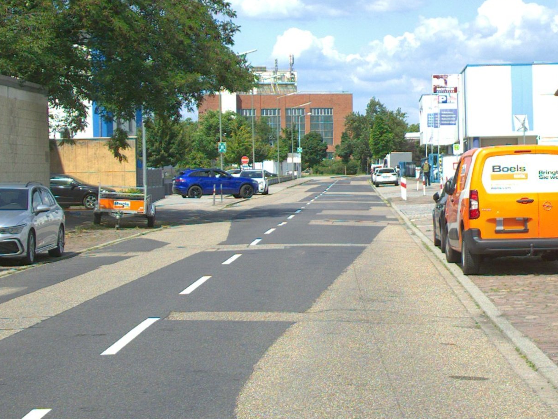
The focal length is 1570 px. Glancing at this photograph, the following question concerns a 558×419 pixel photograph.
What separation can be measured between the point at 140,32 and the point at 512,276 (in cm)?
2369

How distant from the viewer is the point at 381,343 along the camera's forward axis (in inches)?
563

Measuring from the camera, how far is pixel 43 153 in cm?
4494

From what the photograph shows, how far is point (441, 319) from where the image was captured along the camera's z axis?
55.2 feet

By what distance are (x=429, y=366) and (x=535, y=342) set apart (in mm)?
2188

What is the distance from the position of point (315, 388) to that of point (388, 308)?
638 centimetres

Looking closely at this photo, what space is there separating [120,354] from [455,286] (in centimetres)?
805

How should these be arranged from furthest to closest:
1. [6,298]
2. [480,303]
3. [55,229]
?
1. [55,229]
2. [6,298]
3. [480,303]

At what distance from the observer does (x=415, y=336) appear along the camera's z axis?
15.1 m

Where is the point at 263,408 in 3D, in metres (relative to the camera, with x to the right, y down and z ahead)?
(-0.11, 1.32, 10.57)

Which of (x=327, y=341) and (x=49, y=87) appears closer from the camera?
(x=327, y=341)

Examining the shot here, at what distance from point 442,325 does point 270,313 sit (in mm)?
2049

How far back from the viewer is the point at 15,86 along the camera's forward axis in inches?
1645

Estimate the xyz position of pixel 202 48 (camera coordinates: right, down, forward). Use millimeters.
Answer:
(-2343, -4888, 48069)

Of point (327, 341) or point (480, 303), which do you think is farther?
point (480, 303)

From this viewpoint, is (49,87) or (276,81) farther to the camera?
(276,81)

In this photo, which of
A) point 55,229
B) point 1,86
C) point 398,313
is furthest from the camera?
point 1,86

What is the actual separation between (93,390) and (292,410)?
1.89 m

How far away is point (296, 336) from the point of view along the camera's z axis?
49.0 feet

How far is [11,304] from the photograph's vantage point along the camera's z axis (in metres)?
19.4

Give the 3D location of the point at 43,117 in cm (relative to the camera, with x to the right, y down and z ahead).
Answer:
(-672, -261, 4499)

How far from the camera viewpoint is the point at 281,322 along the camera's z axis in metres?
16.1

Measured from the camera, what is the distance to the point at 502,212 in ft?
72.3
